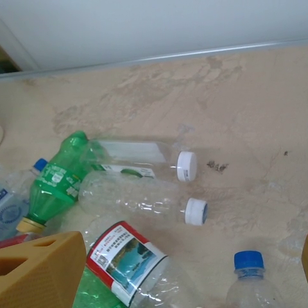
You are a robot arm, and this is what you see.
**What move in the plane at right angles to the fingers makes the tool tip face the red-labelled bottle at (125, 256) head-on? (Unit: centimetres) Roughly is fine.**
Left by 7 centimeters / down by 14 centimeters

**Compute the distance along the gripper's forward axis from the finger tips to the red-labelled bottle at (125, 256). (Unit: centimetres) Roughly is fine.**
About 11 centimeters

